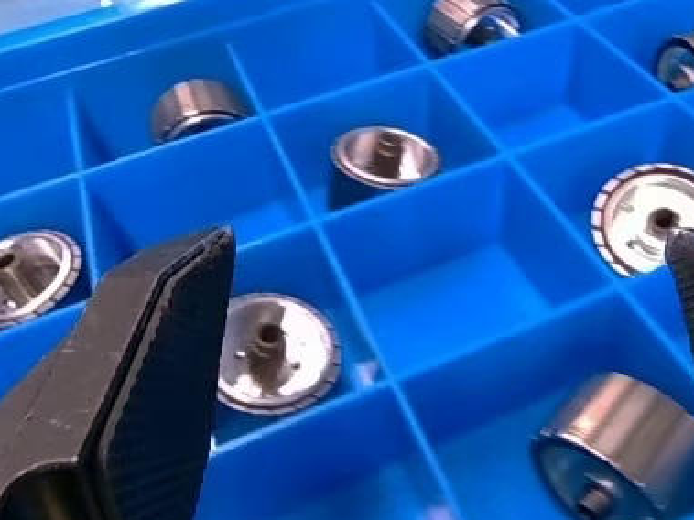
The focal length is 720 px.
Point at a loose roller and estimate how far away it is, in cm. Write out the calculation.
Location: (618, 453)
Edge pixels: (571, 512), (671, 398)
Apparent size = √((671 - 571)² + (512 - 398)²) = 152 px
Physical size ≈ 3.2 cm
Depth = focal length × physical size / apparent size = 720 × 3.2 / 152 = 15.2 cm
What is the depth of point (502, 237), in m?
0.21
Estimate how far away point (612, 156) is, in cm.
20.7
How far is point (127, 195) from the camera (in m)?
0.21
